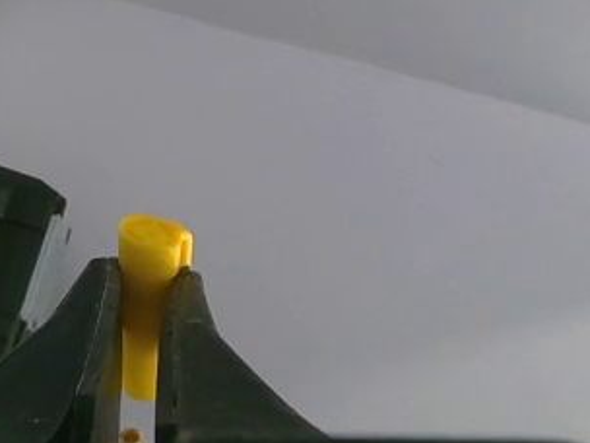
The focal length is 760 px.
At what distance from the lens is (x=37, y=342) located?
0.099 m

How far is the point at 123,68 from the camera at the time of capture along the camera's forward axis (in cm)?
94.8

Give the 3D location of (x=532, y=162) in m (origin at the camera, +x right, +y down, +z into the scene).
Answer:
(0.298, -0.077, 1.025)

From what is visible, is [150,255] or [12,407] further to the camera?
[150,255]

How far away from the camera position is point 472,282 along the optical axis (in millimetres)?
966

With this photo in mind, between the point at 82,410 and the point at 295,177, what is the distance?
88.3cm

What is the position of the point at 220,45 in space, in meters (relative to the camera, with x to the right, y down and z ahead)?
(-0.098, -0.230, 0.985)

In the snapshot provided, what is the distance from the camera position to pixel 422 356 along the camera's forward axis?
3.049ft

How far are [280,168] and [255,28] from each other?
0.618ft

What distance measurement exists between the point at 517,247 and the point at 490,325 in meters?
0.106

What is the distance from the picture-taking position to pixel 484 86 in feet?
3.345

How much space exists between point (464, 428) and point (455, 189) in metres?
0.287

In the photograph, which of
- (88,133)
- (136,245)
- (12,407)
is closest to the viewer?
(12,407)

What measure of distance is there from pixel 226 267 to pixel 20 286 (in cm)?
31.2

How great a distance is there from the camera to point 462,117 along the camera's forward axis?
1023 mm

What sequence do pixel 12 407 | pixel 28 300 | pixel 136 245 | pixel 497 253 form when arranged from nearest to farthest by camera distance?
pixel 12 407, pixel 136 245, pixel 28 300, pixel 497 253

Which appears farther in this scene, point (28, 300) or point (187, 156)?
point (187, 156)

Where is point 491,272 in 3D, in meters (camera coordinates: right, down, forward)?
(0.234, 0.061, 0.975)

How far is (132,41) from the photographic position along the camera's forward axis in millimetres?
961

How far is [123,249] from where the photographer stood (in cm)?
13.3

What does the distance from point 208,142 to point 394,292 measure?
28.9 centimetres

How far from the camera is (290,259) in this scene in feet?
3.043

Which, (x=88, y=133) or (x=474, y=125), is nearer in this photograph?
(x=88, y=133)
